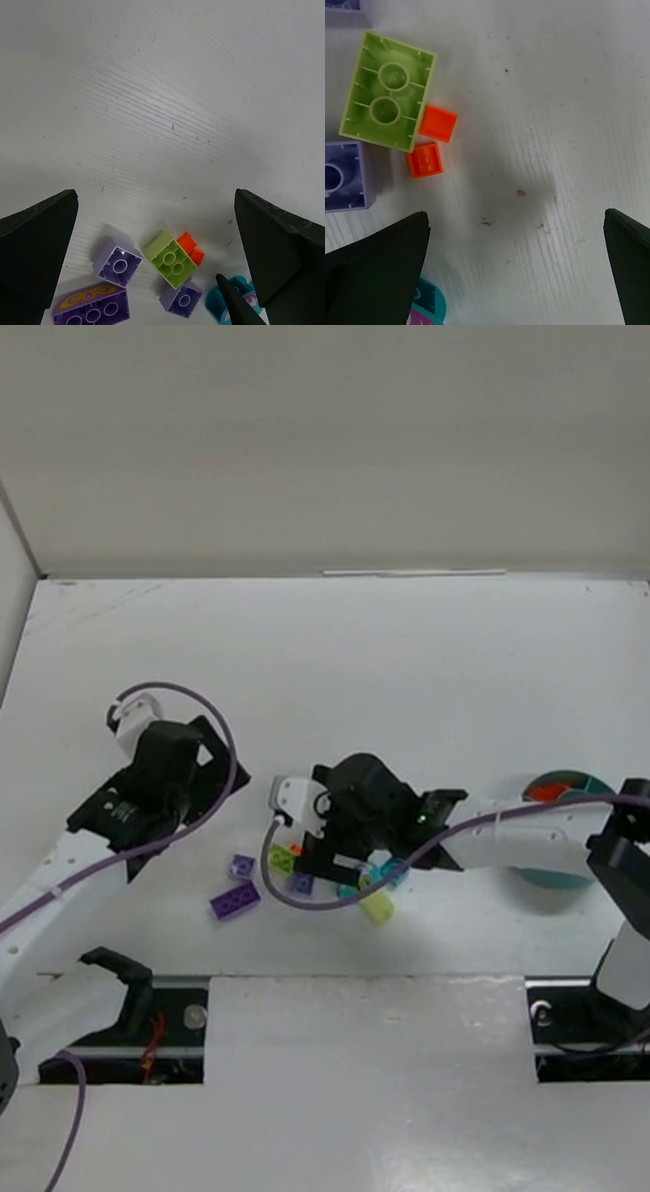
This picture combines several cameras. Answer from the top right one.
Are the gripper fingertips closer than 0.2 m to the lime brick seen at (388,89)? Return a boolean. true
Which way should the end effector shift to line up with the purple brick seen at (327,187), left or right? left
